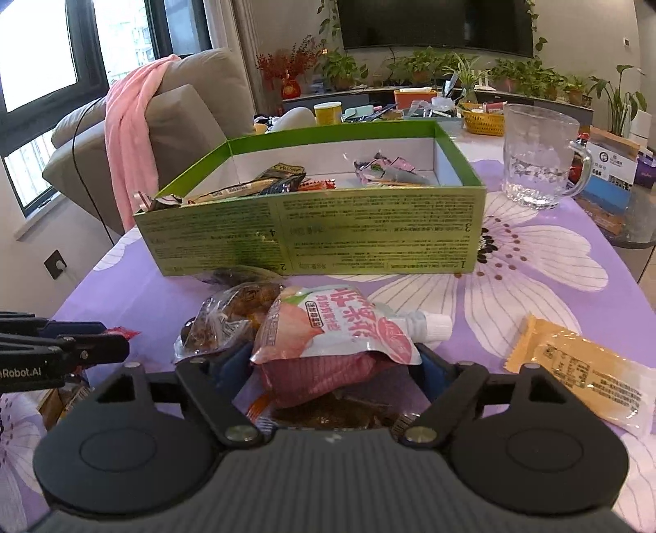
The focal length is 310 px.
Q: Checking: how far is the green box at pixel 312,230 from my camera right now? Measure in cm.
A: 20.8 centimeters
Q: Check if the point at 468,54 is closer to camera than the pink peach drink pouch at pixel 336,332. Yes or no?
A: no
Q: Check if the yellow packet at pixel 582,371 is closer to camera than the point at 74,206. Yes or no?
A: yes
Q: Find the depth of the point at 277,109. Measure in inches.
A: 88.9 inches
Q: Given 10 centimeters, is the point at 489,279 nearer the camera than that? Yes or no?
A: no
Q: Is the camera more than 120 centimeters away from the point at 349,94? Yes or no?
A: yes
